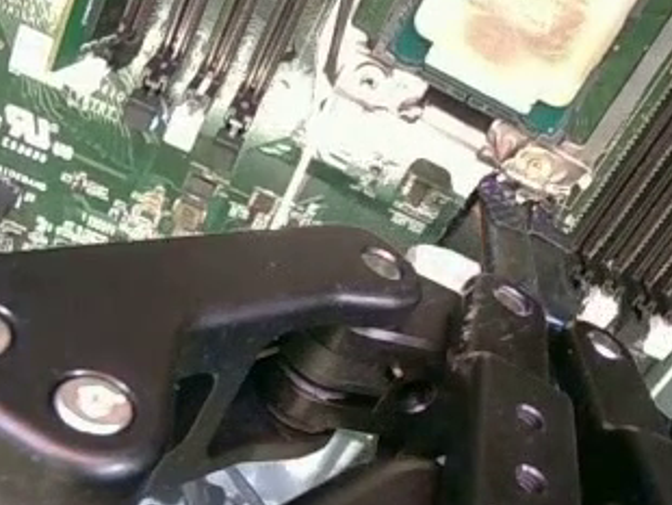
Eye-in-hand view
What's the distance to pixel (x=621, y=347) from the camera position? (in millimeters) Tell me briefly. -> Somewhere near 129 mm.
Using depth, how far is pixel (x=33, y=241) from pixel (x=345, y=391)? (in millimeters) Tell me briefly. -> About 158 mm, straight-line.
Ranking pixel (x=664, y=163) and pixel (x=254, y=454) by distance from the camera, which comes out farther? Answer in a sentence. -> The more distant is pixel (x=664, y=163).
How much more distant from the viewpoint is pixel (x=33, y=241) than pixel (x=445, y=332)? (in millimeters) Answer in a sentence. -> Pixel (x=33, y=241) sits 128 mm further back.
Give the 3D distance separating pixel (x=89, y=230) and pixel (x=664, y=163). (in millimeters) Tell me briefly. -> Close to 153 mm.
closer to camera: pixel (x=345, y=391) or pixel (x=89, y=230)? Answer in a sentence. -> The closer one is pixel (x=345, y=391).
